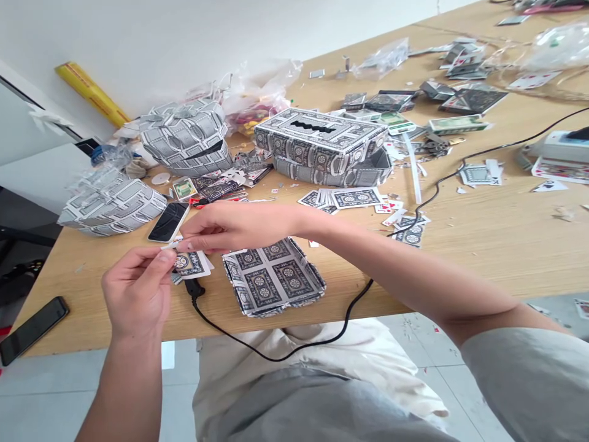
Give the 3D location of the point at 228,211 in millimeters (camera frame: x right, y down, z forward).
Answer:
(-63, -13, 177)

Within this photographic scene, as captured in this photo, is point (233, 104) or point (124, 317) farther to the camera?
point (233, 104)

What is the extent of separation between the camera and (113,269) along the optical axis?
172 mm

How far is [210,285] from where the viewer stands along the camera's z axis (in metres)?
0.345

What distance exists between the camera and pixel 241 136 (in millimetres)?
607

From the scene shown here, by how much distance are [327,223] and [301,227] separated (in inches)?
1.00

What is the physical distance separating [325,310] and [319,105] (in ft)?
2.536

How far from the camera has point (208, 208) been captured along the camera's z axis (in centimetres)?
17.7

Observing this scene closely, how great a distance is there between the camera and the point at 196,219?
0.178 meters

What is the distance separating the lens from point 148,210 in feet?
1.376

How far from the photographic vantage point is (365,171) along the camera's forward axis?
0.412 metres

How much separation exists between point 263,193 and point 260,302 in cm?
31.3

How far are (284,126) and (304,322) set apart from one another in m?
0.493

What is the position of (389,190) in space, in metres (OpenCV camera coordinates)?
(0.185, -0.081, 0.454)

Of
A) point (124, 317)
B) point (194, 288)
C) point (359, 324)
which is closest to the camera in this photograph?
point (124, 317)

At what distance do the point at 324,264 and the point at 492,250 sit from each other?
0.809 ft

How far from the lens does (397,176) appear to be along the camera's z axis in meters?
0.475

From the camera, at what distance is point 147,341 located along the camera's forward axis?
0.185 metres

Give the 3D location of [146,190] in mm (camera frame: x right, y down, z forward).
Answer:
(-351, -98, 388)

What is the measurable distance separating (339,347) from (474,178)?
48.3cm

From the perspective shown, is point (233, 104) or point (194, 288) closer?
point (194, 288)

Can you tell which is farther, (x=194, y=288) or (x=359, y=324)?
(x=359, y=324)

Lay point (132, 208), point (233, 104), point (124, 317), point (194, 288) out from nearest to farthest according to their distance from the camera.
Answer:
point (124, 317), point (194, 288), point (132, 208), point (233, 104)
